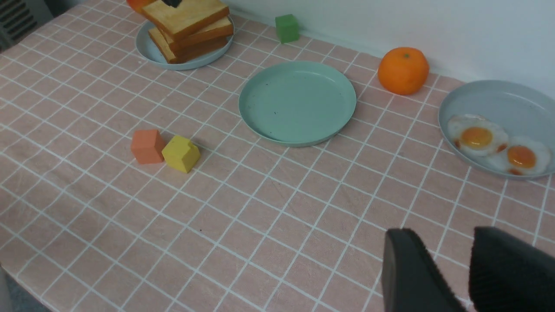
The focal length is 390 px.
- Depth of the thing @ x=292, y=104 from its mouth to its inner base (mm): 13
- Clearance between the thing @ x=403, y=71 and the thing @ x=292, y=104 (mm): 42
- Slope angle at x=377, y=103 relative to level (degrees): 0
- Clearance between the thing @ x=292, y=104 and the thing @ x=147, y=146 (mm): 124
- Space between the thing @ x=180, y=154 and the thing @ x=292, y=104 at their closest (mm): 89
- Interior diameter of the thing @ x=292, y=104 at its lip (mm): 167
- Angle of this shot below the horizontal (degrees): 51
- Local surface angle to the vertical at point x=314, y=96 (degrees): 90
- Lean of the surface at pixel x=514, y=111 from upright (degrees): 89
